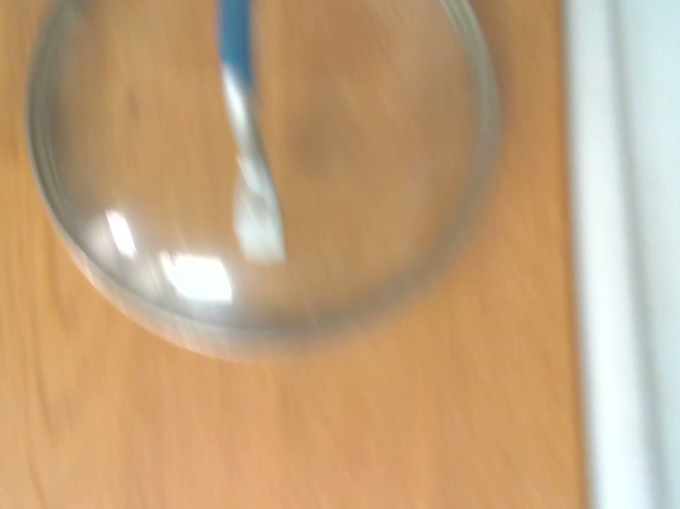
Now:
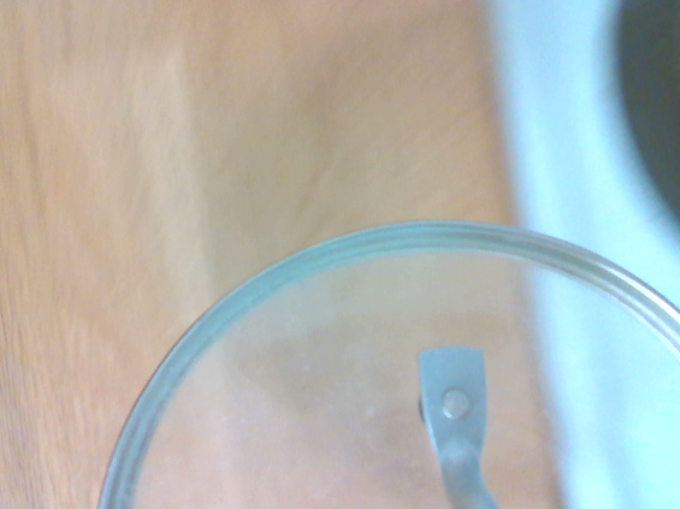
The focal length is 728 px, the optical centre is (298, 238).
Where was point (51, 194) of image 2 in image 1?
out of view
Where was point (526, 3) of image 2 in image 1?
out of view
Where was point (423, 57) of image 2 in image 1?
out of view
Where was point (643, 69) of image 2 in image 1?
out of view
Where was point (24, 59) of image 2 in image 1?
out of view
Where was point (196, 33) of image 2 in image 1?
out of view
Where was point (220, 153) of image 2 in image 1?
out of view
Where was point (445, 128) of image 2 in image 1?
out of view
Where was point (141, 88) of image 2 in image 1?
out of view
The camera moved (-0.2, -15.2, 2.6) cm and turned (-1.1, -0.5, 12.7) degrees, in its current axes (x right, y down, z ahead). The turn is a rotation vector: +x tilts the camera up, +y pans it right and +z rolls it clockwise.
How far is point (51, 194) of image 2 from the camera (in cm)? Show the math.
Match in image 1: out of view, so can't triangulate
Depth ~ 25.0 cm
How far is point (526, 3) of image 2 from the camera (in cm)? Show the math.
Match in image 1: out of view, so can't triangulate
Depth ~ 24.9 cm
